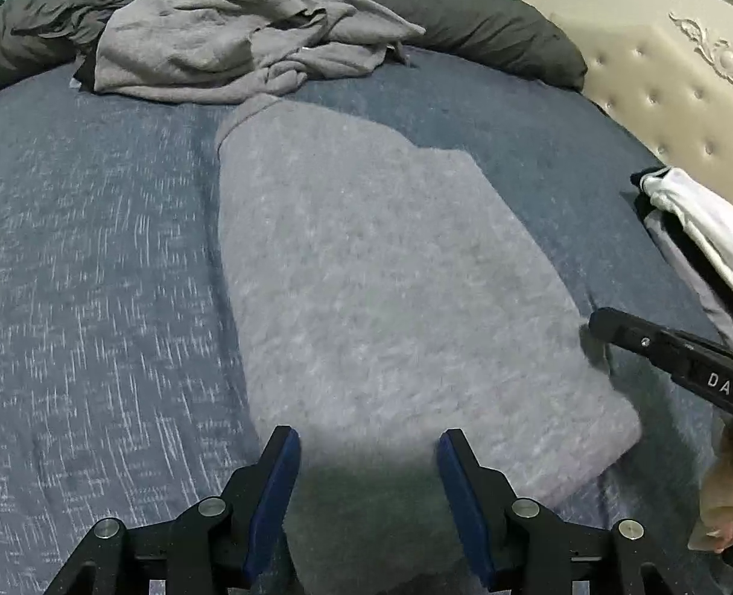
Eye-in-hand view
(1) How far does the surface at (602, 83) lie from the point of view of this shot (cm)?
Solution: ~73.2 cm
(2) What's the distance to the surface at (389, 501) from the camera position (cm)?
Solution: ~12.5 cm
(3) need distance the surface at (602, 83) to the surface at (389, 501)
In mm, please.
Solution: ~1097 mm
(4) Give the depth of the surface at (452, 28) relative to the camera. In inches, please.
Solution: ~24.6 in
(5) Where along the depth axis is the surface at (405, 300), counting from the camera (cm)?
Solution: ~18.2 cm
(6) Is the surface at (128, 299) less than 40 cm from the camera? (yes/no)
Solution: yes
